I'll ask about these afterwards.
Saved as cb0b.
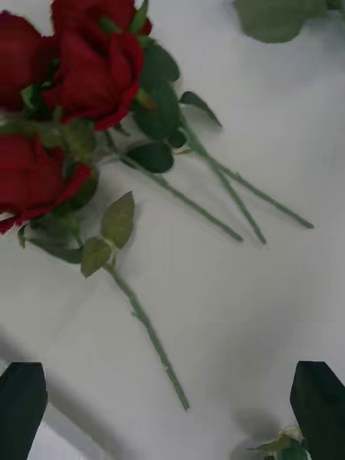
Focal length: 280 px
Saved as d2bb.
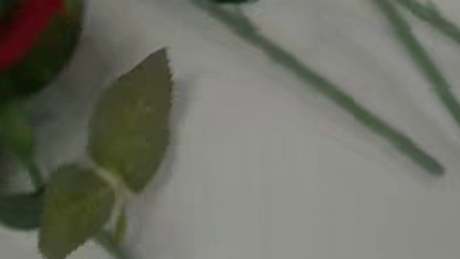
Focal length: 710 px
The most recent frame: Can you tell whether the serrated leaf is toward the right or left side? Left
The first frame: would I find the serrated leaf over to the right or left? Left
